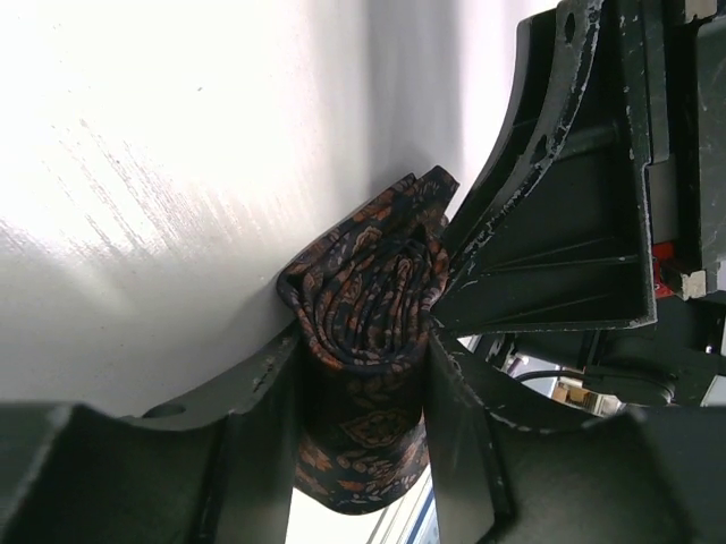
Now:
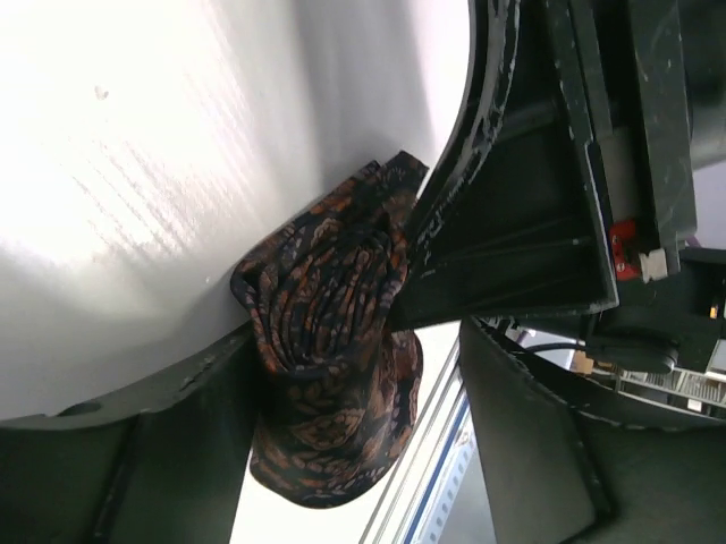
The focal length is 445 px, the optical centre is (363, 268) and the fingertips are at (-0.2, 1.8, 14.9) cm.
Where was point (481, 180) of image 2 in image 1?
[535, 195]
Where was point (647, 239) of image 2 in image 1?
[685, 261]
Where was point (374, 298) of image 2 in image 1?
[417, 303]
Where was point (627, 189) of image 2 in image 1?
[668, 214]
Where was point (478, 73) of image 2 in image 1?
[529, 96]
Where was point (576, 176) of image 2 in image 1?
[629, 196]
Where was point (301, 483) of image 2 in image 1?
[339, 486]
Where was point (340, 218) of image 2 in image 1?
[380, 227]
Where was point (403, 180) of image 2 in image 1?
[436, 194]
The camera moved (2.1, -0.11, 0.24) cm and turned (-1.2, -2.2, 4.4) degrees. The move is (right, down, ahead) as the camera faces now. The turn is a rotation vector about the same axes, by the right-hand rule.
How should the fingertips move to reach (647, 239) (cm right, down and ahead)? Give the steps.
In image 1: (685, 261)
Lens distortion: small
Without the rotation = (685, 261) rotated by (1.2, 2.2, -4.4) degrees = (710, 225)
Shift in x = 710 - 647 = 63 px
Pixels from centre = 710 - 363 = 347 px
Depth = (focal length × move right - pixels from centre × move ahead) / shift = (445 × 2.1 - 347 × 0.24) / 63 = (934.5 - 83.28) / 63 = 851.22 / 63 = 13.5 cm
Right of the camera = (x - centre x) × depth / focal length = (647 - 363) × 13.5 / 445 = 8.6 cm
Down from the camera = (y - centre y) × depth / focal length = (239 - 268) × 13.5 / 445 = -0.9 cm
From the fingertips = (right, down, depth) - fingertips = (8.6, -0.9, 13.5) - (-0.2, 1.8, 14.9) = (8.8, -2.7, -1.4) cm
Would closing now pinch that exact spot? no
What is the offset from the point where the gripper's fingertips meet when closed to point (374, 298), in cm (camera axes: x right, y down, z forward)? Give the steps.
In image 1: (417, 303)
Lens distortion: small
Without the rotation = (417, 303) rotated by (1.2, 2.2, -4.4) degrees = (437, 289)
Shift in x = 437 - 374 = 63 px
Pixels from centre = 437 - 363 = 74 px
Depth = (focal length × move right - pixels from centre × move ahead) / shift = (445 × 2.1 - 74 × 0.24) / 63 = (934.5 - 17.76) / 63 = 916.74 / 63 = 14.6 cm
Right of the camera = (x - centre x) × depth / focal length = (374 - 363) × 14.6 / 445 = 0.4 cm
Down from the camera = (y - centre y) × depth / focal length = (298 - 268) × 14.6 / 445 = 1.0 cm
From the fingertips = (right, down, depth) - fingertips = (0.4, 1.0, 14.6) - (-0.2, 1.8, 14.9) = (0.6, -0.8, -0.3) cm
Would closing now pinch that exact spot? yes
